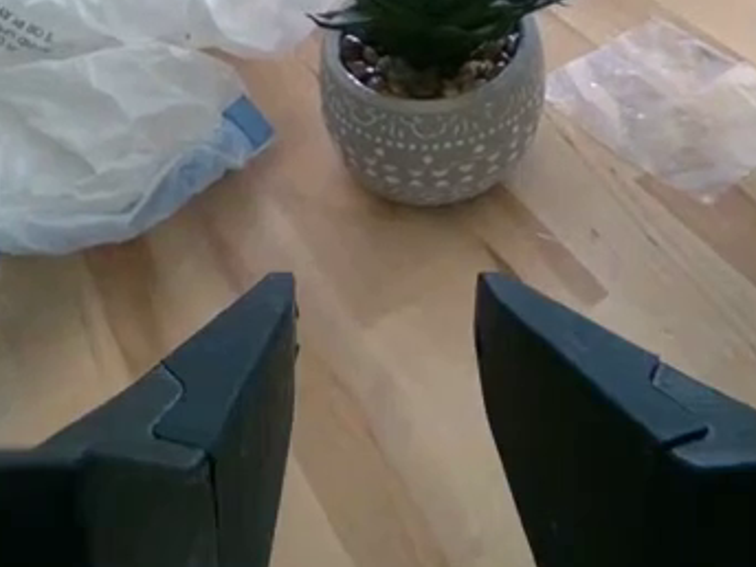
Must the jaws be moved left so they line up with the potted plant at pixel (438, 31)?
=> No
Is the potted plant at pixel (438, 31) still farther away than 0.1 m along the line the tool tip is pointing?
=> Yes
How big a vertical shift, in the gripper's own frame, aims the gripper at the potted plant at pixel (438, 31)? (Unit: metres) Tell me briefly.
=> 0.018 m up in the tool frame.
